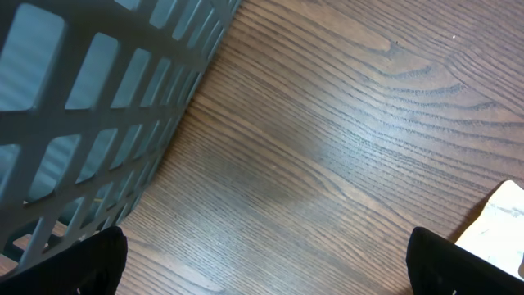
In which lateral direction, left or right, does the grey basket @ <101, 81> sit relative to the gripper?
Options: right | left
left
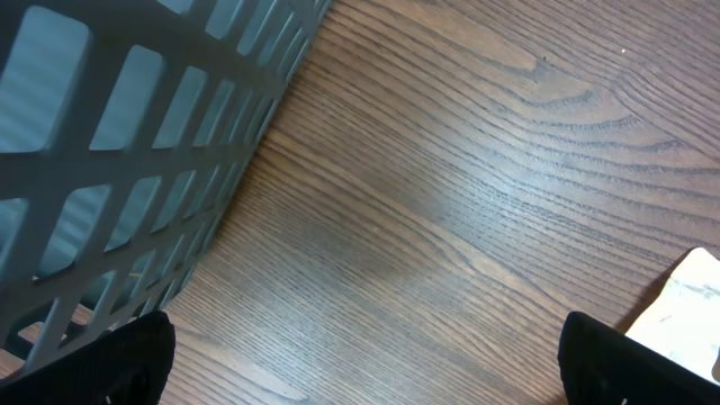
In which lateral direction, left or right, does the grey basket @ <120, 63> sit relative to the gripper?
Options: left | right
left
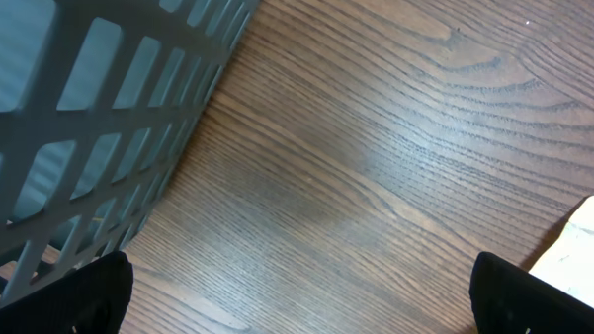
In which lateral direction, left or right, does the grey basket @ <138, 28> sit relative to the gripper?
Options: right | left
left
